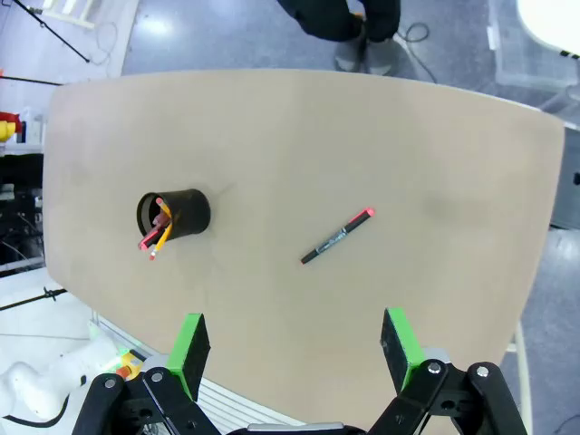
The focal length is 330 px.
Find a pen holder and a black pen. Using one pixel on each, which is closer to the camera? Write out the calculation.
Pen holder: at (188, 204), depth ≈ 51.2 cm
Black pen: at (367, 212), depth ≈ 44.3 cm
Depths: 44.3 < 51.2
Answer: black pen
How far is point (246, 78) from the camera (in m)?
0.495
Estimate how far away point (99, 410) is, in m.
0.070
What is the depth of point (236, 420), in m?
0.802
